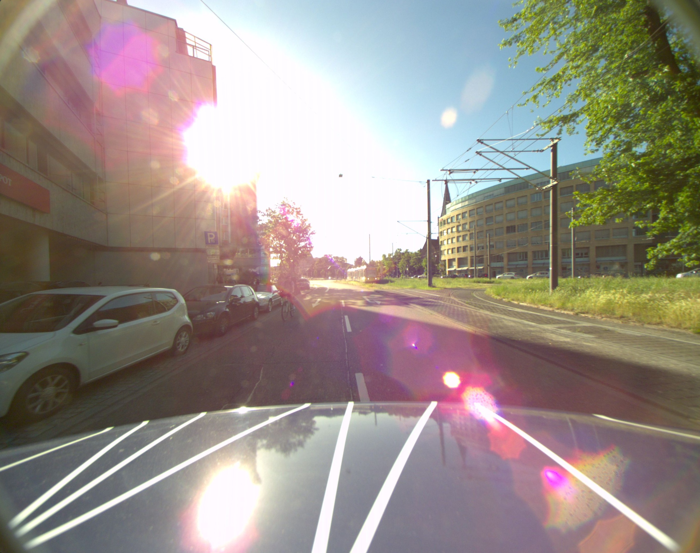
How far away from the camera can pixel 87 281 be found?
1423 centimetres

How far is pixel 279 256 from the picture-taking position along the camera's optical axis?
39470mm

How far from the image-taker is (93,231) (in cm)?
1318

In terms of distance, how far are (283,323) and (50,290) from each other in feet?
23.8

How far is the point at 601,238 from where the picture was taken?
5293 centimetres

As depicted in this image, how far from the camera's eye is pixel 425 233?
25.7m

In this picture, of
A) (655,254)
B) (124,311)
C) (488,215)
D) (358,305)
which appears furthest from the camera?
(488,215)

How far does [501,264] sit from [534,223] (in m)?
12.4

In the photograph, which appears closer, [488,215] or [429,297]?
[429,297]

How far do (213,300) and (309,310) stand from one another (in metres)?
4.88

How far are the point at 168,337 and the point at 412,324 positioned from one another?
21.6ft

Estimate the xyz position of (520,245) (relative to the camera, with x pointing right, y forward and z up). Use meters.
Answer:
(43.13, 62.72, 8.51)

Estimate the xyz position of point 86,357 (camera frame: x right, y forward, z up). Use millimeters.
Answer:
(-3569, 3316, -1051)

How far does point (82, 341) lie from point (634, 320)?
11.9 meters

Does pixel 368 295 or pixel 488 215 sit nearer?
pixel 368 295

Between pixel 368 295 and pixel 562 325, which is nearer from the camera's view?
pixel 562 325

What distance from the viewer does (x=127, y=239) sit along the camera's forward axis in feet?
49.6

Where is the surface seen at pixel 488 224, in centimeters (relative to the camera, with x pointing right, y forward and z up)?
(3866, 6926, 1535)

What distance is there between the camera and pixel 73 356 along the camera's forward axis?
10.4ft

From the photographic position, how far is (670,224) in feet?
22.2

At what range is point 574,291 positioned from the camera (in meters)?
10.2

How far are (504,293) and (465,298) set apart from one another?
6.79 feet

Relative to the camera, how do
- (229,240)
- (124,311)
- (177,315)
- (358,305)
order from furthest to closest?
(229,240), (358,305), (177,315), (124,311)
